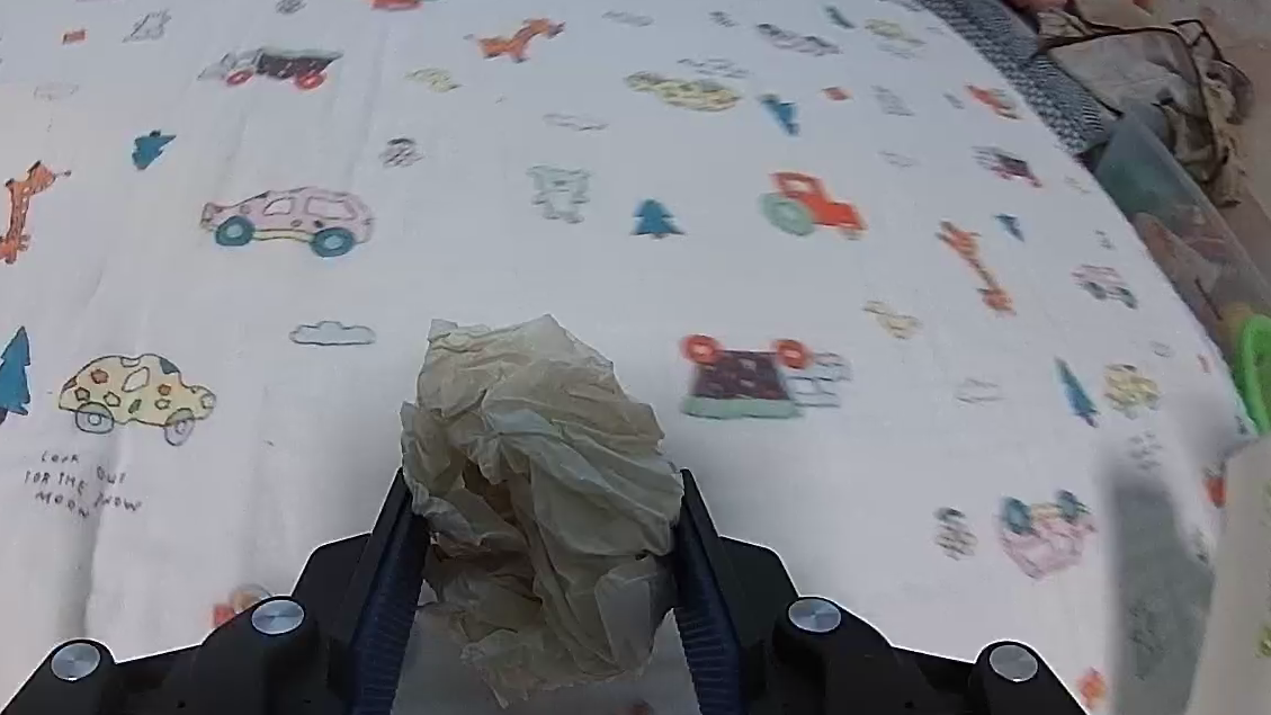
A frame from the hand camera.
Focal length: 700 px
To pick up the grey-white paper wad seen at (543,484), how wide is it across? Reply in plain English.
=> In reality, the grey-white paper wad seen at (543,484) is 37 millimeters wide.
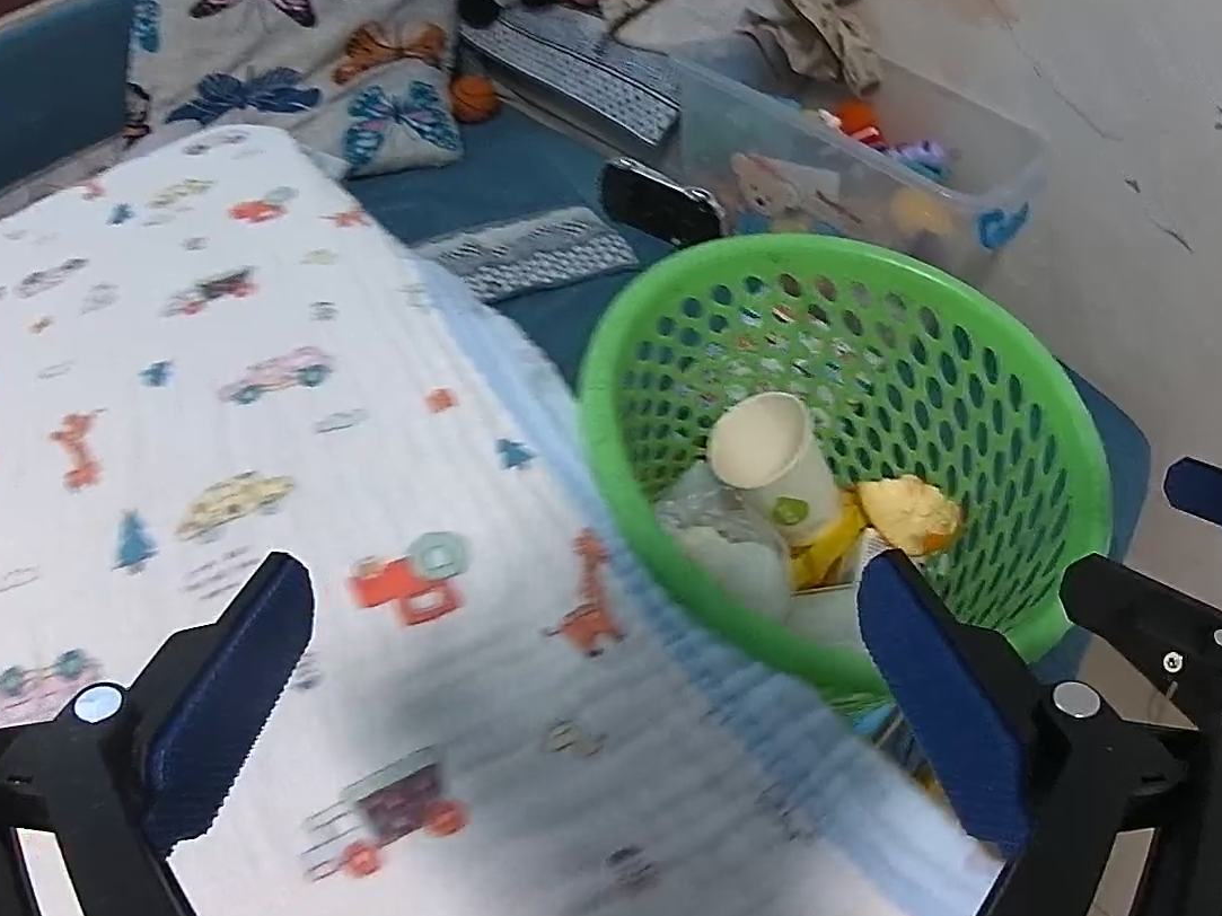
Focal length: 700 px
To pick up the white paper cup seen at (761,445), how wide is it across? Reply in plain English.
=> In reality, the white paper cup seen at (761,445) is 56 millimeters wide.
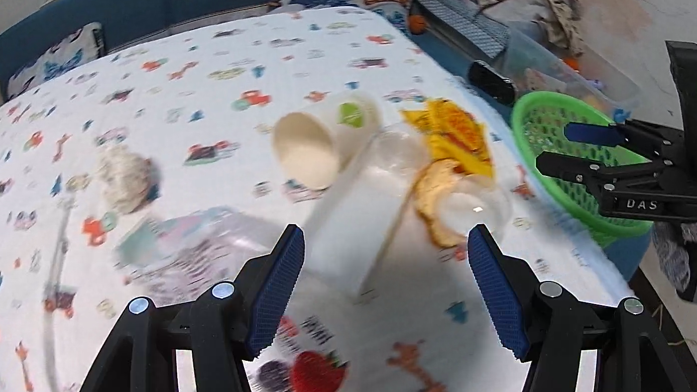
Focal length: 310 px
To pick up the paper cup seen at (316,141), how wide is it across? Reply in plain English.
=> In reality, the paper cup seen at (316,141) is 53 millimeters wide.
